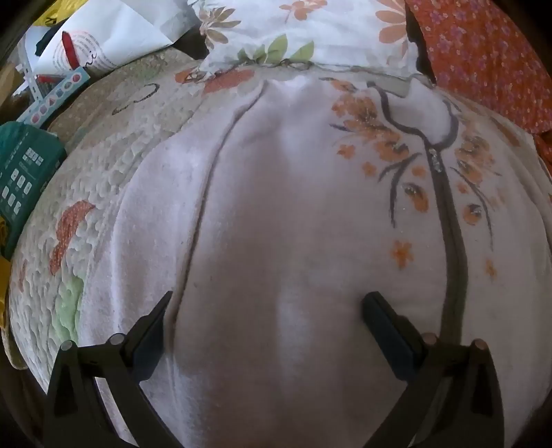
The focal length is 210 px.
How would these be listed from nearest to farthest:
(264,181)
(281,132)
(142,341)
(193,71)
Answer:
(142,341), (264,181), (281,132), (193,71)

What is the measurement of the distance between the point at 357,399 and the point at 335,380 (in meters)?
0.02

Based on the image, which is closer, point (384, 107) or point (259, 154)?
point (259, 154)

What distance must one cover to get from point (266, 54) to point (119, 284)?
0.39 metres

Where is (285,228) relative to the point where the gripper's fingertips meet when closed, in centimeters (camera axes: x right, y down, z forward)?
(0.8, -3.6, 0.2)

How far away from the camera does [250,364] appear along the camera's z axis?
87mm

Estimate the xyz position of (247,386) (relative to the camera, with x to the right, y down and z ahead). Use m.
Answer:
(-0.012, 0.074, 0.080)

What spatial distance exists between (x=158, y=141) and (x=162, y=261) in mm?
160

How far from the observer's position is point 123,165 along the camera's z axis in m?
0.19

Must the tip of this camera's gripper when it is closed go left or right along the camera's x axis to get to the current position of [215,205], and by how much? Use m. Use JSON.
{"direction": "left", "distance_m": 0.031}

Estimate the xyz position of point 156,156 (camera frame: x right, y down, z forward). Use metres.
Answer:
(-0.106, -0.068, 0.165)

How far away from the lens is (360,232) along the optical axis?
0.13m

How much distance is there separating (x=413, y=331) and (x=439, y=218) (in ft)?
0.33

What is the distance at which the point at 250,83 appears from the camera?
26.0cm

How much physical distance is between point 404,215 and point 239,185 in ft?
0.37

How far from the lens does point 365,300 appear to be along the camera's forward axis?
9.9 cm

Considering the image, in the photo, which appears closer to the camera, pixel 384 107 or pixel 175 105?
pixel 384 107

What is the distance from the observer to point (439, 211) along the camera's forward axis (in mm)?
123

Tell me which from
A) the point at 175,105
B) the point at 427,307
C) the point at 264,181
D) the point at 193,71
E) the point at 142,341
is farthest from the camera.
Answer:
the point at 193,71

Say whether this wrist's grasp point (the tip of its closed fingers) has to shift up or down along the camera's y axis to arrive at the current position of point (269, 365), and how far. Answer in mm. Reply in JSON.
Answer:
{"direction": "down", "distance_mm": 31}

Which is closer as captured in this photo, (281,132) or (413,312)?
(413,312)

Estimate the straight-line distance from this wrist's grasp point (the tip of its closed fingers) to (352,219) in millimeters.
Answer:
67

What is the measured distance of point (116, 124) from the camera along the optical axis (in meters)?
0.25

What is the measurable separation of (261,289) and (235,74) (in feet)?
1.14

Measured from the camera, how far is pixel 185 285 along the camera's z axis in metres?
0.09

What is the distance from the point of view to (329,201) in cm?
14.2

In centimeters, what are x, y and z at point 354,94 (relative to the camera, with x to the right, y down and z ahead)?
(9.3, -15.6, 19.4)
